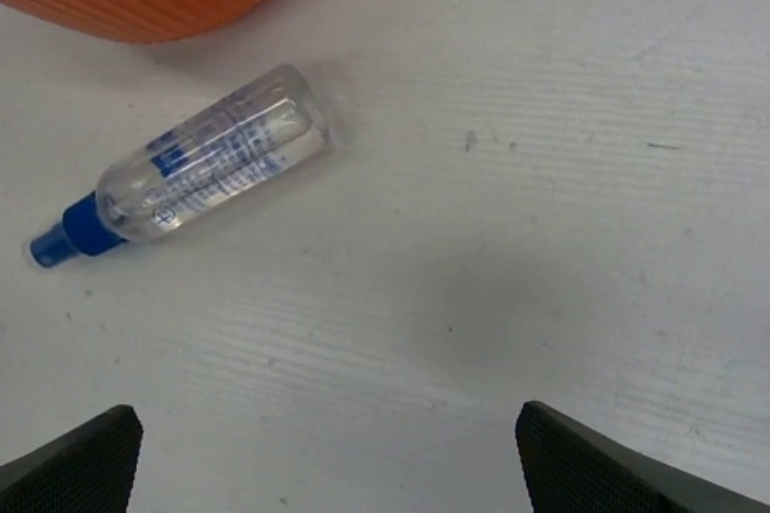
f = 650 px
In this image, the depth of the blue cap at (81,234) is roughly twenty-five centimetres.
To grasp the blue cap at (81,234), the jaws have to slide left.
